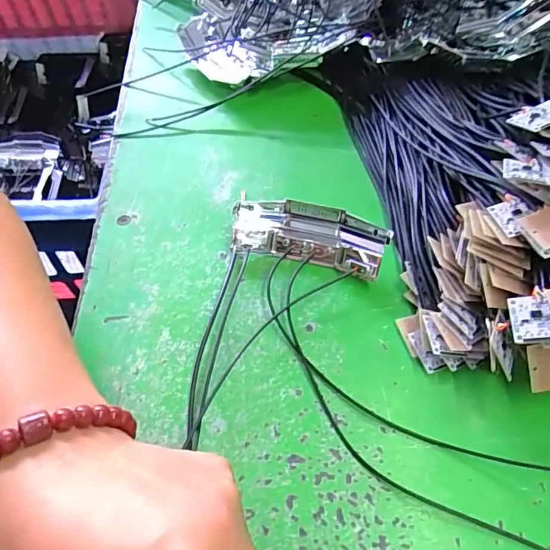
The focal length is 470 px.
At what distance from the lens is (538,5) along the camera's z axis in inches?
14.07

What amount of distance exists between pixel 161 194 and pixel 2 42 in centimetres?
76.3

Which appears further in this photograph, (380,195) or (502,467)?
(380,195)

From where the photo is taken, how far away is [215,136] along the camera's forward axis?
0.381 meters

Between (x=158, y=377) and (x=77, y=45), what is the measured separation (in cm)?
82.4

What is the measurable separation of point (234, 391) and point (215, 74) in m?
0.290

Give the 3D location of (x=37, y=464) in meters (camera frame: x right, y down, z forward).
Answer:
(-0.081, 0.064, 0.159)

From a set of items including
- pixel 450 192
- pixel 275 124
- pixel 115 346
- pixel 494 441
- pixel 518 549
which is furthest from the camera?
pixel 275 124

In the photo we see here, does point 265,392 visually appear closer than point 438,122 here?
Yes

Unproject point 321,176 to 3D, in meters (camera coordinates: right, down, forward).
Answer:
(0.036, -0.075, 0.360)

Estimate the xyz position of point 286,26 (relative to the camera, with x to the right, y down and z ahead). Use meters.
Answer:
(0.011, -0.234, 0.443)

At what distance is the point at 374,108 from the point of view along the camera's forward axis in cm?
38.4

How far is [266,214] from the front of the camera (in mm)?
311

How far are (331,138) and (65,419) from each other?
0.289m

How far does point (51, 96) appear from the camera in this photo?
0.885m

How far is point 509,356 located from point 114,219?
0.861 feet

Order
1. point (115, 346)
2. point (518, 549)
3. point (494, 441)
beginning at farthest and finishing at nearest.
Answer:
point (115, 346)
point (494, 441)
point (518, 549)

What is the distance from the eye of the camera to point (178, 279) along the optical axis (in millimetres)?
303

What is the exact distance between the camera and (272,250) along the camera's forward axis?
0.309m

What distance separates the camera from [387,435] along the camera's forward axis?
0.247m

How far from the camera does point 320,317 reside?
28.6cm

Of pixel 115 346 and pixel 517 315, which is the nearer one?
pixel 517 315

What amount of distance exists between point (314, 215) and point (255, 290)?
63 mm
